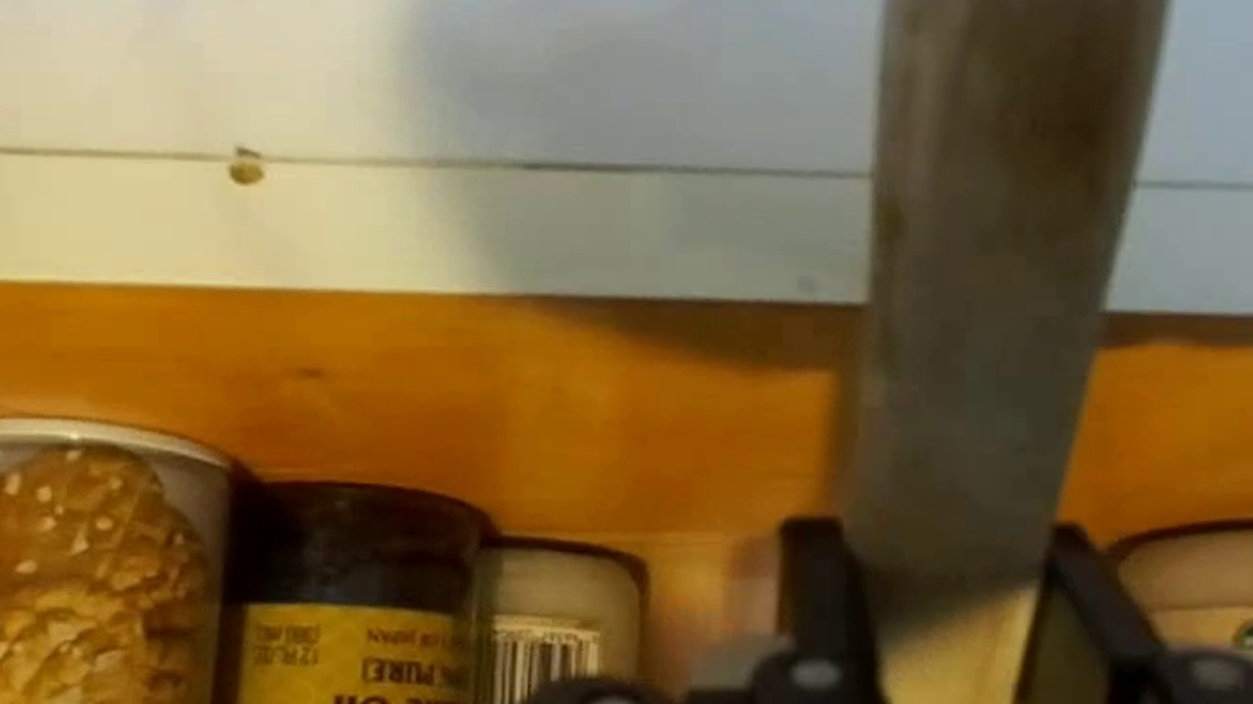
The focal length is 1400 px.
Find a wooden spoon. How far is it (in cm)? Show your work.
Position in the image: (1006, 208)
Opposite edges: (863, 323), (1092, 362)
Size in the image = √((1092 − 863)² + (362 − 323)²) = 232 px
Actual size ≈ 2.2 cm
Depth = focal length × actual size / size in the image = 1400 × 2.2 / 232 = 13.3 cm
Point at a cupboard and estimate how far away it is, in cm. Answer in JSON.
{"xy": [204, 221], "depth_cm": 19.1}
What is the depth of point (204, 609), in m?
0.279
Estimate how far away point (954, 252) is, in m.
0.126
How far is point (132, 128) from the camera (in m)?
0.193
